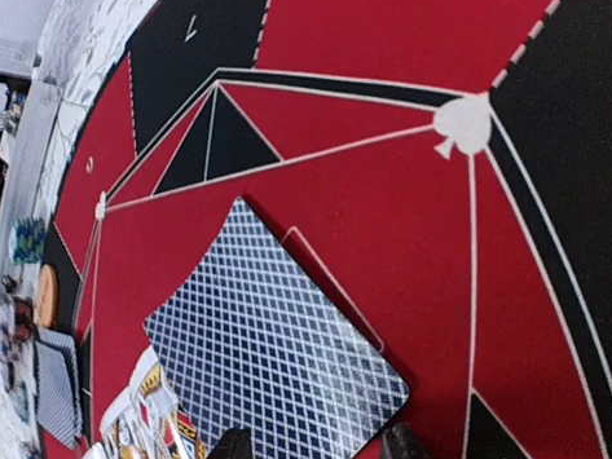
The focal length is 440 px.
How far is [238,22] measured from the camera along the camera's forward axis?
0.540 feet

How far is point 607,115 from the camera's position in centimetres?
7.3

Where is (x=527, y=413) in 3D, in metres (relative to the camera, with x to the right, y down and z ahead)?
(0.044, 0.037, 0.076)

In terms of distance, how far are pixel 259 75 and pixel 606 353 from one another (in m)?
0.13

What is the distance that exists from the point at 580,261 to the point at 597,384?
24mm

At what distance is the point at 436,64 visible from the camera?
0.10 meters

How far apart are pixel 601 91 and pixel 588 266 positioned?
0.119ft

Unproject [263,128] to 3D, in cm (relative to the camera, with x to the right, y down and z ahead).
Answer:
(-1.4, -3.3, 14.3)

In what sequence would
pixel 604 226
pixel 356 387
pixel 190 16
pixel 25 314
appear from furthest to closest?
pixel 25 314, pixel 190 16, pixel 356 387, pixel 604 226

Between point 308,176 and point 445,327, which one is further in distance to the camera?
point 308,176

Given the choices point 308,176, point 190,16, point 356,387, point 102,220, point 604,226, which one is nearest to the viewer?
point 604,226

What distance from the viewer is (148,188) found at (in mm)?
193

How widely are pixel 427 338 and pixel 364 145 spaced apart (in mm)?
52

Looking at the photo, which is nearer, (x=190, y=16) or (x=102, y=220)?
(x=190, y=16)

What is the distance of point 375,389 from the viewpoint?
9.8 cm

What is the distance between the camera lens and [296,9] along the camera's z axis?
0.14 meters

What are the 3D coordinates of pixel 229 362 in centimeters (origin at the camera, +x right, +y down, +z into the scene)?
(-2.4, 4.1, 13.1)

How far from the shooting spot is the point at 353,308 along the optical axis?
0.357 feet

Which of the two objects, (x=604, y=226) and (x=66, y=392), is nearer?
(x=604, y=226)

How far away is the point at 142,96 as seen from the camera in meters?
0.21

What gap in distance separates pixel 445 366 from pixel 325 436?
37 mm

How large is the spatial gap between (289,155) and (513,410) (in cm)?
9.3

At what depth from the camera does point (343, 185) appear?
0.382ft
